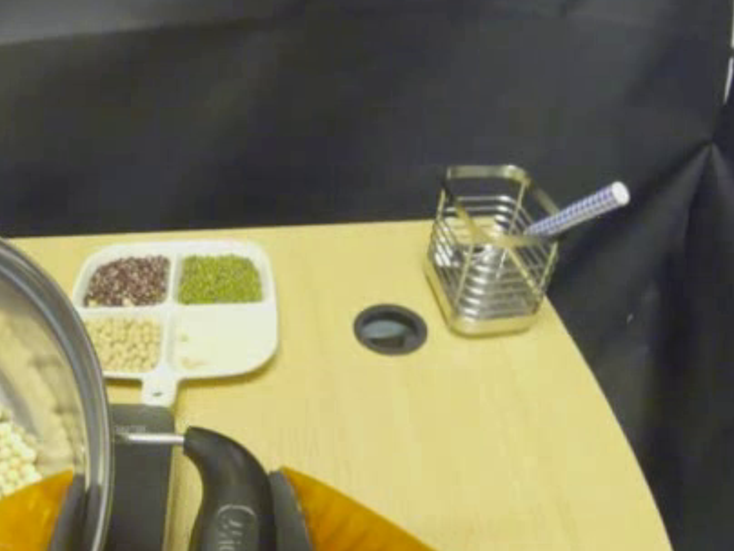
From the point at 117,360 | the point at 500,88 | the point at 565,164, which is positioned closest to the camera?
the point at 117,360

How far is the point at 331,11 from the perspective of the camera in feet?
1.726

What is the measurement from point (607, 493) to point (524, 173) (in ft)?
0.850

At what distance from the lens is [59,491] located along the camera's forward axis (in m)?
0.113

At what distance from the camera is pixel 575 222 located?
1.158 feet

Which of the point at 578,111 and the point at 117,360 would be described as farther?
the point at 578,111

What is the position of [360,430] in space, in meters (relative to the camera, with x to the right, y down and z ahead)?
(0.001, 0.106, 0.348)

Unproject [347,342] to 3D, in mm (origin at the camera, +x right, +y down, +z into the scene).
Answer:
(-12, 53, 412)

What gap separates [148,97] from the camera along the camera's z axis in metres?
0.539

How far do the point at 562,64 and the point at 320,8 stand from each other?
0.915 ft

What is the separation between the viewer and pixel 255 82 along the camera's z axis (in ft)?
1.826

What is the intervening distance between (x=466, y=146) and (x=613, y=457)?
16.70 inches

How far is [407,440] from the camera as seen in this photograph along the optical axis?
1.130 feet

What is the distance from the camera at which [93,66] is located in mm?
504

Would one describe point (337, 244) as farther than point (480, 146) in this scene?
No

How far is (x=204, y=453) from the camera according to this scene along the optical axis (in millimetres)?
140

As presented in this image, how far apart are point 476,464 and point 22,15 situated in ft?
1.938
